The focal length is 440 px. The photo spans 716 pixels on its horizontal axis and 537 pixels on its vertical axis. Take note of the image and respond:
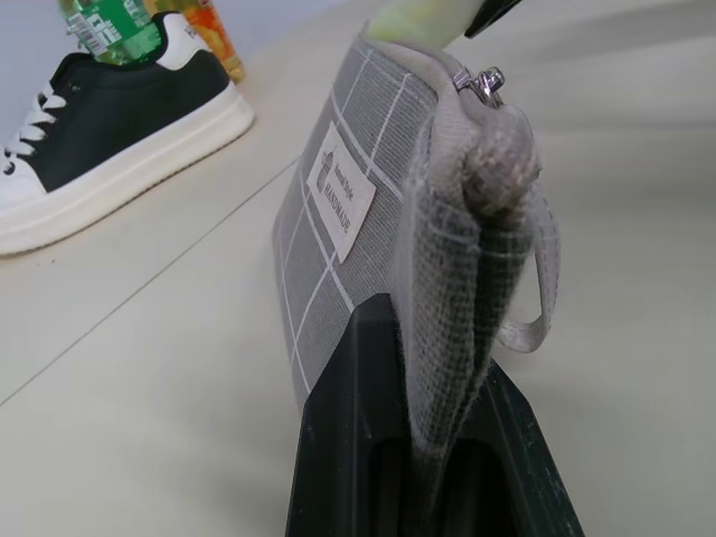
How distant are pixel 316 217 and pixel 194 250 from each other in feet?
0.50

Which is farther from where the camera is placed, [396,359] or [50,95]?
[50,95]

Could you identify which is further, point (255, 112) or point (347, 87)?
point (255, 112)

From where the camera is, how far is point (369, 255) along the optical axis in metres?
0.11

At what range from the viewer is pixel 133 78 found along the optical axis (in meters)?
0.35

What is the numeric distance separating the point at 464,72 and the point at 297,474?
0.09 m

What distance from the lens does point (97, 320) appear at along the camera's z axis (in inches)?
9.90

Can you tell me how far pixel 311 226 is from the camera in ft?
0.50

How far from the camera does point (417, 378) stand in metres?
0.06

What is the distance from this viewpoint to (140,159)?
1.196 feet

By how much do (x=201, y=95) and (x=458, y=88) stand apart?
0.35 meters

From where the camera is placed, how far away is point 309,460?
0.06m

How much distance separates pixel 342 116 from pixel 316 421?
11.1 centimetres

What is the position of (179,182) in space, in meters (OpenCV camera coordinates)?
(-0.149, -0.073, 0.371)

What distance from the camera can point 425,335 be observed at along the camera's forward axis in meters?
0.06

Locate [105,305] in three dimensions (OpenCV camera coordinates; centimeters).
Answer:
(-14.9, 2.1, 26.1)

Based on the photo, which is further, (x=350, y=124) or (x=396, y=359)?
(x=350, y=124)

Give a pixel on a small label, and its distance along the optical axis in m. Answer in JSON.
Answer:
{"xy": [341, 186], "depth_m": 0.136}
